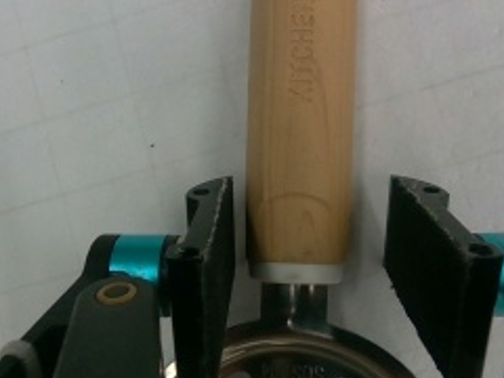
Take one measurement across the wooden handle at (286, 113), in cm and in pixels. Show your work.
True span ≈ 2.1 cm
Edge pixels: (250, 112), (351, 115)
Apparent span = √((351 - 250)² + (115 - 112)²) = 101 px
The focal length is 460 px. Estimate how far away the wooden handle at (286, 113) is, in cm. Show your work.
Depth = focal length · true span / apparent span = 460 · 2.1 / 101 = 9.6 cm
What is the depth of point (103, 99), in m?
0.114
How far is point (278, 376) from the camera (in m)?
0.098
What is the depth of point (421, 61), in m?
0.110
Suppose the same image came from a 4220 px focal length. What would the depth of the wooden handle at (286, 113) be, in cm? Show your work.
Depth = focal length · true span / apparent span = 4220 · 2.1 / 101 = 87.7 cm
